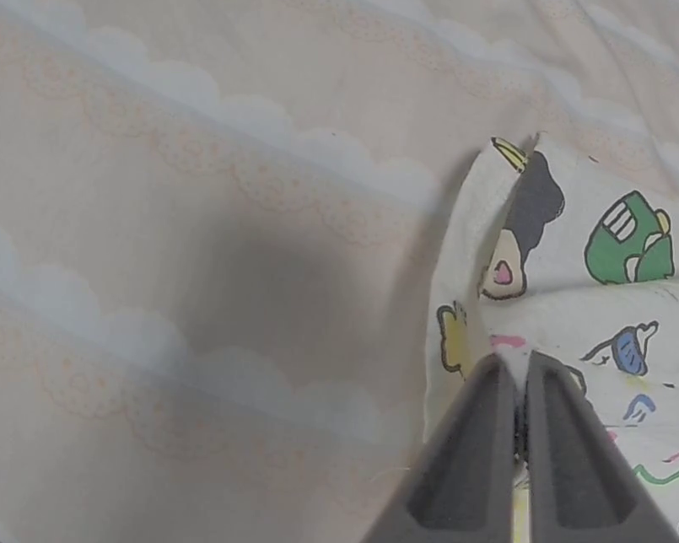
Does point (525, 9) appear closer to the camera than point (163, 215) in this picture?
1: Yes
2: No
2
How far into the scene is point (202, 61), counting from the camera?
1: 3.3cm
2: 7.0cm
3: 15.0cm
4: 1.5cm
3
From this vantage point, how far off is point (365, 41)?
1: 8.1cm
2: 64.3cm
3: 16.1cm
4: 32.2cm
3
